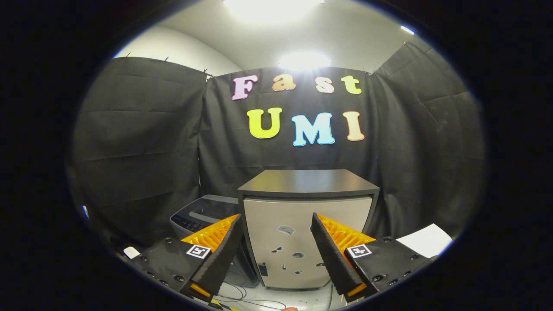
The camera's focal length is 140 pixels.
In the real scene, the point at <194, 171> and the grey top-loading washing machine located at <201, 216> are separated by 66.5 centimetres, point to point.
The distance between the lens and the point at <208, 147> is 117.7 centimetres.
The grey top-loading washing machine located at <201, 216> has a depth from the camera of 58.1 centimetres.
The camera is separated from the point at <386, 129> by 92.7 centimetres.
